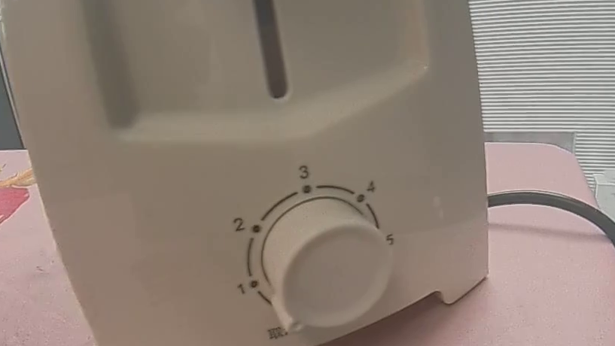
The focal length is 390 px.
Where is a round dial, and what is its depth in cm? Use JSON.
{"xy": [321, 267], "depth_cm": 8.5}
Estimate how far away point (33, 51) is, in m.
0.067
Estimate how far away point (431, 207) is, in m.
0.110
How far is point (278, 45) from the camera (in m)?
0.089
